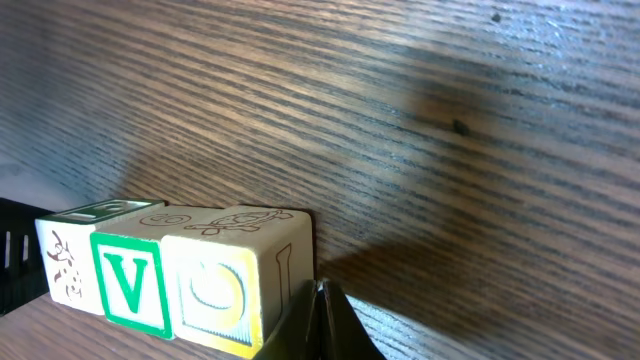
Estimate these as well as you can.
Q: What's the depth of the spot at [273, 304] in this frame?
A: 8.4 centimetres
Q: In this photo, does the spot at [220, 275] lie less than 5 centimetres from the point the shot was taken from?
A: no
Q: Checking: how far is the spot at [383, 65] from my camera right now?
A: 8.7 centimetres
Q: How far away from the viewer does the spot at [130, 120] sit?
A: 12.5 centimetres
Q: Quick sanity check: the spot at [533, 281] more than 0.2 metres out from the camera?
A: no
